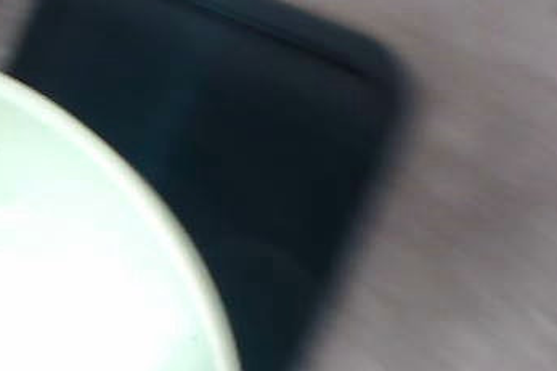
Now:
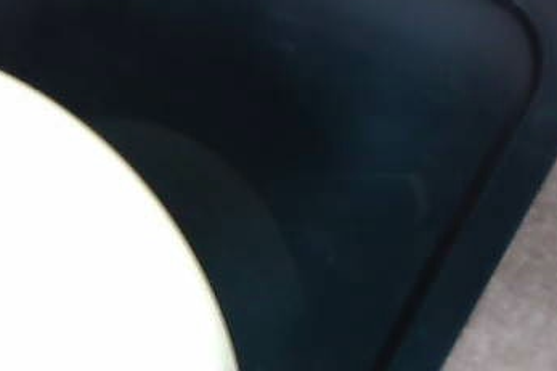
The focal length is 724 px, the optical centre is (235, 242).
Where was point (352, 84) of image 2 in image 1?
[281, 123]
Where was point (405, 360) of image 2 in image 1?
[315, 283]
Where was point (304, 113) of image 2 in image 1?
[254, 141]
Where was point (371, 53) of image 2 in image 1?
[292, 106]
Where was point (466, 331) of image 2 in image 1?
[352, 268]
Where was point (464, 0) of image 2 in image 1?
[343, 76]
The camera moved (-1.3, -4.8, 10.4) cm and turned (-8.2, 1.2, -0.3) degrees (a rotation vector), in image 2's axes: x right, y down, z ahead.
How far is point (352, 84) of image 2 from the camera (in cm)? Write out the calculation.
In image 1: (281, 123)
Lens distortion: small
Corrected for the turn = (281, 123) rotated by (8.2, -1.2, 0.3) degrees = (268, 14)
Shift in x = 268 - 352 = -84 px
Pixels from centre = 268 - 235 = 33 px
Depth = (focal length * move right - pixels from centre * move ahead) / shift = (724 * (-1.3) - 33 * 10.4) / (-84) = (-941.2 - 343.2) / (-84) = -1284.4 / (-84) = 15.3 cm
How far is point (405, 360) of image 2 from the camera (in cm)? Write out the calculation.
In image 1: (315, 283)
Lens distortion: small
Corrected for the turn = (315, 283) rotated by (8.2, -1.2, 0.3) degrees = (300, 180)
Shift in y = 180 - 360 = -180 px
Pixels from centre = 180 - 242 = -62 px
Depth = (focal length * move down - pixels from centre * move ahead) / shift = (724 * (-4.8) - (-62) * 10.4) / (-180) = (-3475.2 - (-644.8)) / (-180) = -2830.4 / (-180) = 15.7 cm
